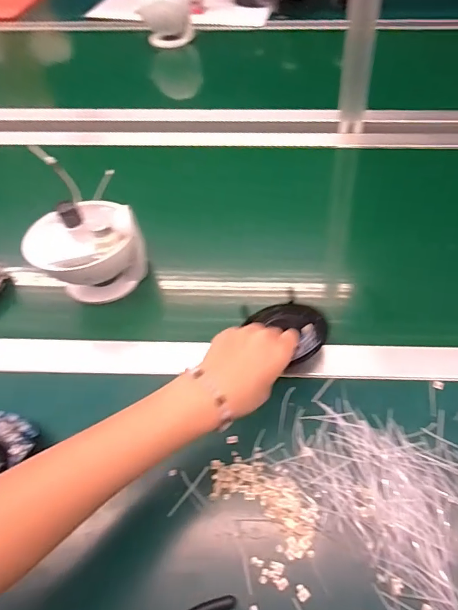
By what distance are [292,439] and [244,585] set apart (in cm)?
12.5

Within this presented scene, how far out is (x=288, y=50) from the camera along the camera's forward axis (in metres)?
1.123

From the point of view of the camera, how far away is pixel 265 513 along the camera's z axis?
1.141 feet

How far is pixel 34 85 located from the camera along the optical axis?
170.5 cm

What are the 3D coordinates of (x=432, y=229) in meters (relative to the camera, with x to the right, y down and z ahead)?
(0.473, -0.169, 0.854)

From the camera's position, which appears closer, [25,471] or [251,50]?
[25,471]

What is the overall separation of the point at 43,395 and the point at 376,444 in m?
0.458

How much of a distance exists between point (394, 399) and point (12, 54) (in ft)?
5.932

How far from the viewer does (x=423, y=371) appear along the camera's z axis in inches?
15.94

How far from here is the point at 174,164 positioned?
0.710 meters

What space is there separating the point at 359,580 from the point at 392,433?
0.129m

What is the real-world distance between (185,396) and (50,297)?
14.90 inches

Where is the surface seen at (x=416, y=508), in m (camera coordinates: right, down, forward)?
(0.168, 0.181, 0.326)

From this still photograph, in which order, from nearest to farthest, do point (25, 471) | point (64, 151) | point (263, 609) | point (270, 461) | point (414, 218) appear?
1. point (25, 471)
2. point (263, 609)
3. point (270, 461)
4. point (64, 151)
5. point (414, 218)

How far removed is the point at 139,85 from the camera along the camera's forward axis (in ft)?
6.117

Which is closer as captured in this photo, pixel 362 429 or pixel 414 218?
pixel 362 429

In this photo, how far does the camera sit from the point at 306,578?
0.315 metres

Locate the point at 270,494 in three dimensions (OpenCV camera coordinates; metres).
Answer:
(0.042, 0.174, 0.357)

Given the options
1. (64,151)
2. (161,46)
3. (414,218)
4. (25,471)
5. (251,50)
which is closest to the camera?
(25,471)

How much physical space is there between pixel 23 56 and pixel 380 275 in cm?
152.8

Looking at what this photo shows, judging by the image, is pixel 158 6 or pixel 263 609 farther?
pixel 158 6

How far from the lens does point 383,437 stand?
36.7 centimetres

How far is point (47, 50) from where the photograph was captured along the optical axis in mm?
1650
